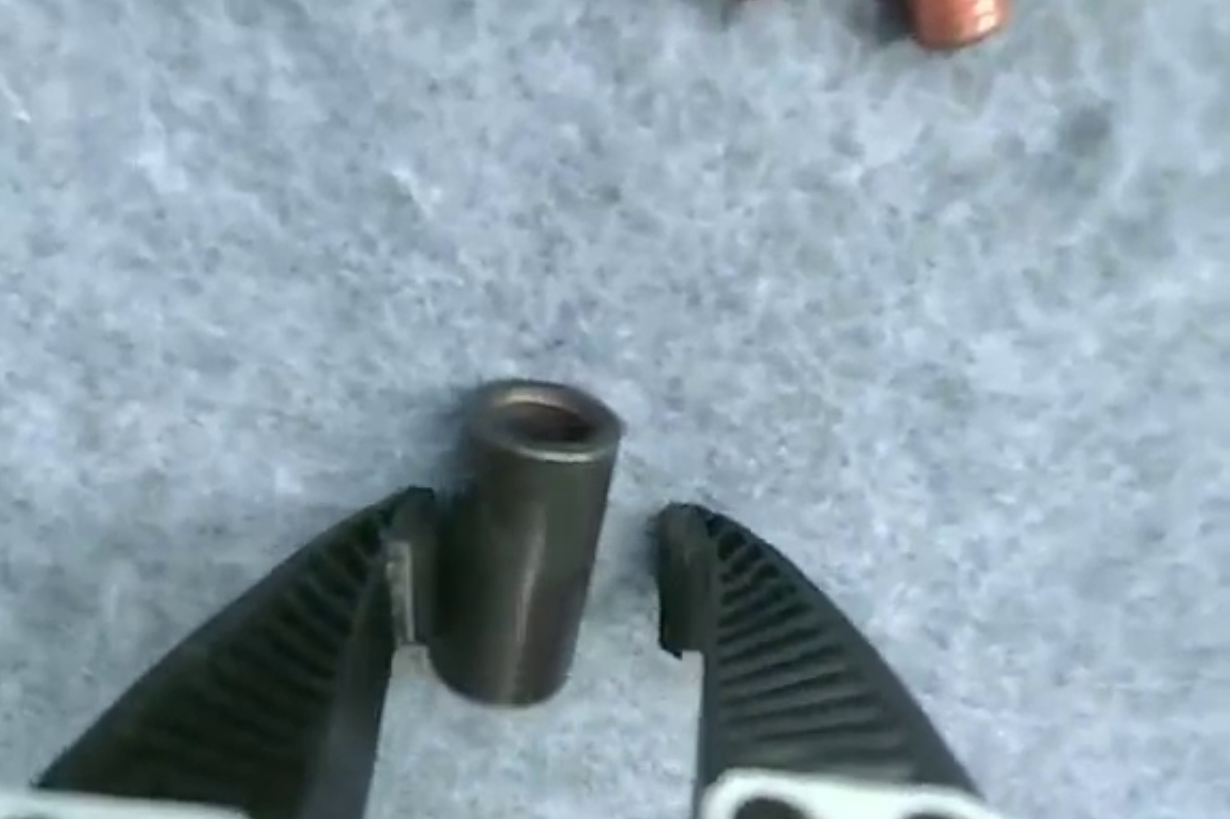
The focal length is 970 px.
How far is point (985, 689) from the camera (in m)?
0.13
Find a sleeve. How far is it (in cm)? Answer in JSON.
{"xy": [527, 529], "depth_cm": 10.1}
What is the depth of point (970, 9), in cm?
8.9
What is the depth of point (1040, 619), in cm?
12.6
